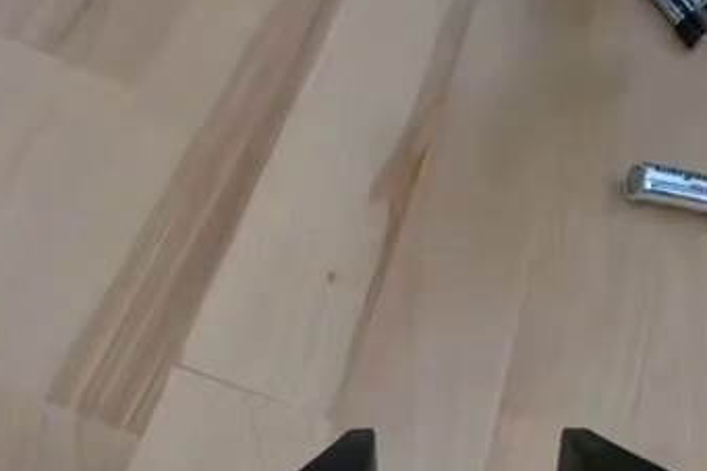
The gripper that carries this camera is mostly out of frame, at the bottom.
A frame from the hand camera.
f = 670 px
- Where is the small battery at pixel (662, 185) left-right relative to the gripper fingers, and how far?
[A] 8 cm left [B] 8 cm right
- B
- find the forward offset of the small battery at pixel (662, 185) from the fingertips along the tool axis
[A] 16 cm [B] 30 cm
- A
- How much should the hand move up or down, in its own frame, to line up with the small battery at pixel (662, 185)?
[A] 2 cm up [B] 2 cm down
- A
